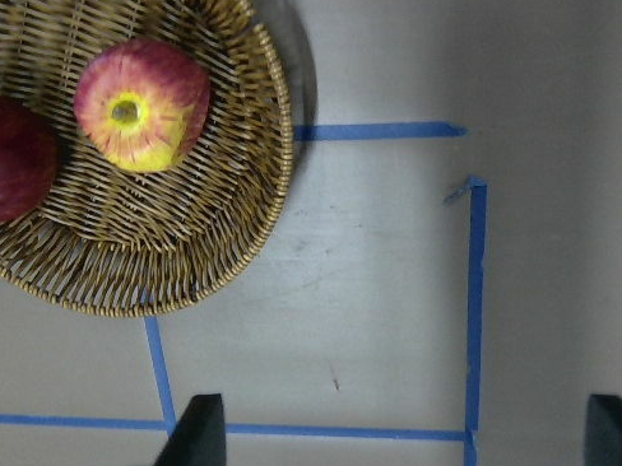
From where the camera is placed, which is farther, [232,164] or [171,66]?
[232,164]

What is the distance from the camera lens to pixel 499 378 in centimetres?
42.3

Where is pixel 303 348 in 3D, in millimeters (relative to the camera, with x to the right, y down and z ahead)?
(-5, 85, 439)

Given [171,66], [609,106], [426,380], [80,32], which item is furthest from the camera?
[426,380]

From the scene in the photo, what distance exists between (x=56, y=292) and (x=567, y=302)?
0.344 meters

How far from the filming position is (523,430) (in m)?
0.437

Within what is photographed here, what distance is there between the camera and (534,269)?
1.265 ft

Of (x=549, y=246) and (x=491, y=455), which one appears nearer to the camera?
(x=549, y=246)

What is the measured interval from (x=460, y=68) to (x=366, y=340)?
201 mm

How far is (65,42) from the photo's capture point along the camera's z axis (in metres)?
0.371

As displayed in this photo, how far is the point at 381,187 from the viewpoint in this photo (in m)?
0.381

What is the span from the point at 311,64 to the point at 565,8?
0.149 m

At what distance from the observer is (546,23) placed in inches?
12.87

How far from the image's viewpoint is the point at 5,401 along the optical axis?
505 millimetres

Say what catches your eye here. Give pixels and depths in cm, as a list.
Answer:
- basket [151, 257]: 41.4 cm

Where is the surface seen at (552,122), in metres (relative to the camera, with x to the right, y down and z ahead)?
(0.145, -0.066, 0.348)

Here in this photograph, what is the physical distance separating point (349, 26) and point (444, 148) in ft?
0.307

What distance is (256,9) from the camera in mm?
350
